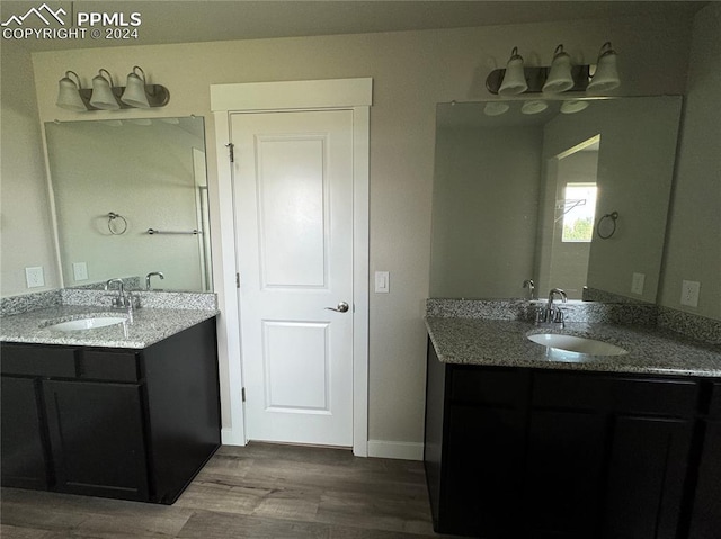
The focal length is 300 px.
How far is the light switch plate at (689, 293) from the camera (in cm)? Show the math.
Edge pixels: (692, 280), (688, 306)
Physical size ≈ 12.9 cm
Apparent size = sqrt((692 - 688)^2 + (306 - 280)^2) = 26 px
Distance from the camera = focal length * physical size / apparent size = 300 * 12.9 / 26 = 148.8 cm
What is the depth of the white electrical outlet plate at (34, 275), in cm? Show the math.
Edge pixels: (34, 266), (34, 288)
Physical size ≈ 13.7 cm
Apparent size = 288 - 266 = 22 px
Distance from the camera = focal length * physical size / apparent size = 300 * 13.7 / 22 = 186.8 cm
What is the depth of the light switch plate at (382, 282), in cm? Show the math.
Edge pixels: (381, 271), (381, 293)
Physical size ≈ 13.3 cm
Apparent size = 293 - 271 = 22 px
Distance from the camera = focal length * physical size / apparent size = 300 * 13.3 / 22 = 181.4 cm
